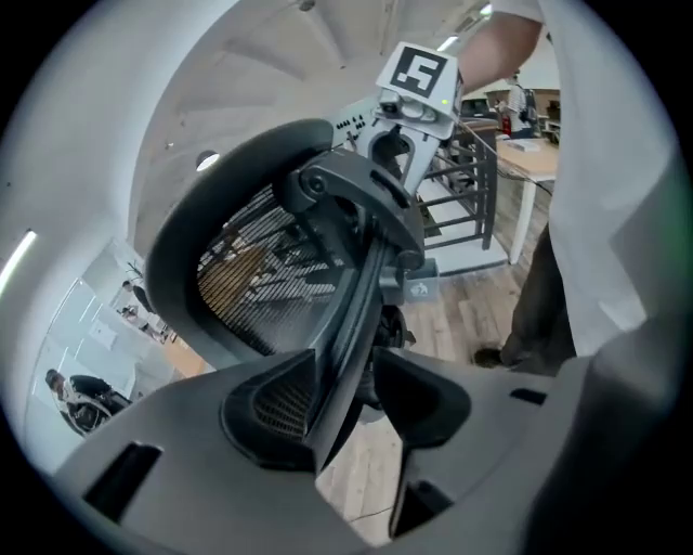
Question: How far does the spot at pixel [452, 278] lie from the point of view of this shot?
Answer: 112.8 centimetres

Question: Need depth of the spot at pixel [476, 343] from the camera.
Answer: 78.0 centimetres

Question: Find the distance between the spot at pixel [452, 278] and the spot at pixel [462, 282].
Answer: 8.9 centimetres

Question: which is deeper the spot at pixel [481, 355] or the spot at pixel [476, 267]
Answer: the spot at pixel [476, 267]

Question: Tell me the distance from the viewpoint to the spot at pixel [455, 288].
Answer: 106.6 centimetres

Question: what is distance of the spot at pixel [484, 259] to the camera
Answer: 102.6 centimetres

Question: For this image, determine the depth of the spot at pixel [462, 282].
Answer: 106.6 centimetres

